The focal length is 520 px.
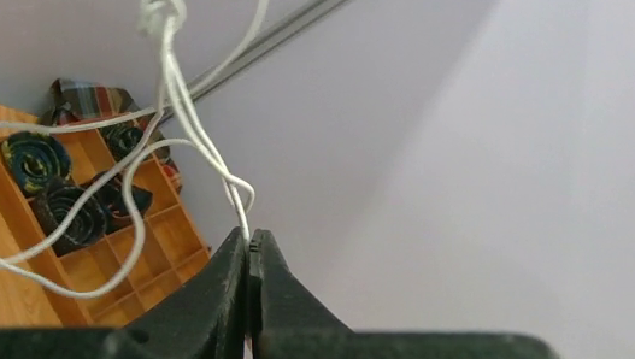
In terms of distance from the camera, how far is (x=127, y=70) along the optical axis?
2.742 ft

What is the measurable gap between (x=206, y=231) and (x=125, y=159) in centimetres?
21.4

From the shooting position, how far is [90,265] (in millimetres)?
695

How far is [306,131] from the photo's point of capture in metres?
0.867

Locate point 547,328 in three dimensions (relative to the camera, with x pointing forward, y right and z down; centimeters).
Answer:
(69.1, 29.3, 19.1)

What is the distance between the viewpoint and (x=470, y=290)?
733mm

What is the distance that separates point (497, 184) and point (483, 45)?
210mm

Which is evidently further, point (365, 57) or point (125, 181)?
point (365, 57)

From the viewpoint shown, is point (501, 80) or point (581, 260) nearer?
point (581, 260)

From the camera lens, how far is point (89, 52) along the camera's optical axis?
76.0 cm

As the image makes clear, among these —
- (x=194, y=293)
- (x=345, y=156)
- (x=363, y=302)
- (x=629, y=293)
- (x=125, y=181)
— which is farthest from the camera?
(x=345, y=156)

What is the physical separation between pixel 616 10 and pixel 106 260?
0.775 m

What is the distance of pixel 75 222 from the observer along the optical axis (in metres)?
0.660

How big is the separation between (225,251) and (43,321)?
60.2cm

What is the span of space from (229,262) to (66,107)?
0.770 metres

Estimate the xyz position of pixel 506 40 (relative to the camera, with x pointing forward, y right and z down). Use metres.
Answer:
(0.774, 0.273, -0.203)

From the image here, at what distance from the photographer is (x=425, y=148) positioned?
2.589 ft

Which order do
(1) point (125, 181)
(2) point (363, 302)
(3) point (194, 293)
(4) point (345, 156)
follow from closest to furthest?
(3) point (194, 293), (1) point (125, 181), (2) point (363, 302), (4) point (345, 156)

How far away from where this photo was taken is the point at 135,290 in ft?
2.307

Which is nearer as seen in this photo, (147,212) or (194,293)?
(194,293)

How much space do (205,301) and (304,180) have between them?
76.5cm

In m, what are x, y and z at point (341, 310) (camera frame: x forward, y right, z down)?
(0.790, 0.035, 0.197)

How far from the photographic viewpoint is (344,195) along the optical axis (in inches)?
32.46
